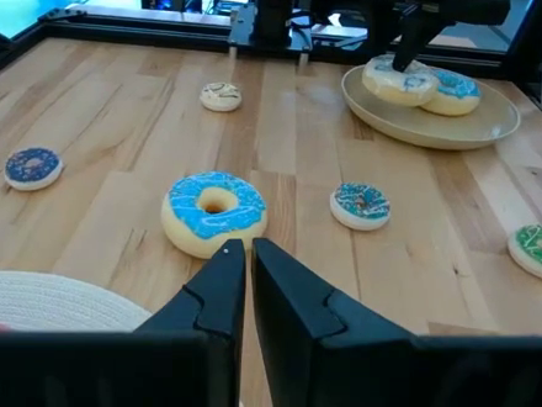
> If you cut the photo vertically between the small blue donut at (207, 223) and the white donut at (357, 201), would the white donut at (357, 201) be on the right-hand piece?
a. no b. yes
b. yes
> If the image is given a quarter turn counterclockwise, would the white donut at (357, 201) end up above or below the small blue donut at (207, 223)?
a. above b. below
a. above
